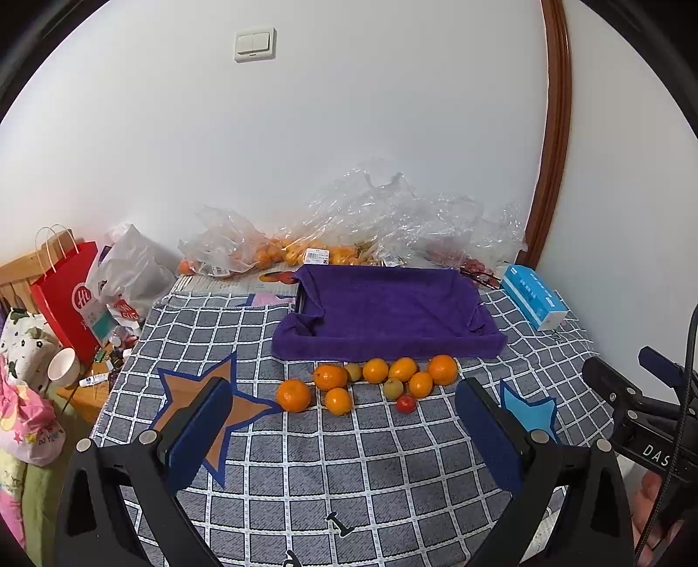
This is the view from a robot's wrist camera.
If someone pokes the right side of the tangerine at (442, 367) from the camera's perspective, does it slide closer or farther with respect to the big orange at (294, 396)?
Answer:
closer
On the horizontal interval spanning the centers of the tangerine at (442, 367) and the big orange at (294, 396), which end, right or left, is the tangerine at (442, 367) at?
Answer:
right
